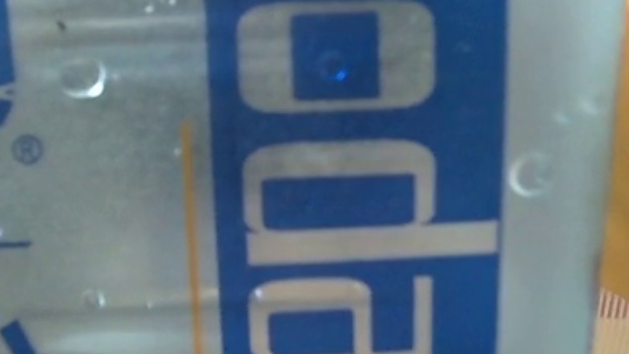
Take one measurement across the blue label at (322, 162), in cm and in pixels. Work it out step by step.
Real size ~ 1.9 cm
Edges: (214, 163), (502, 161)
Size in pixels = sqrt((502 - 214)**2 + (163 - 161)**2) = 288 px
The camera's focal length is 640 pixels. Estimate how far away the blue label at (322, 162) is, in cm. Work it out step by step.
Depth = focal length * real size / size in pixels = 640 * 1.9 / 288 = 4.2 cm
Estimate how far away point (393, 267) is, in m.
0.043
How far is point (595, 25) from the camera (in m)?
0.041
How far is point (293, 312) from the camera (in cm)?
4.2
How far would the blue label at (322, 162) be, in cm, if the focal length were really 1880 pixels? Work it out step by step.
Depth = focal length * real size / size in pixels = 1880 * 1.9 / 288 = 12.4 cm
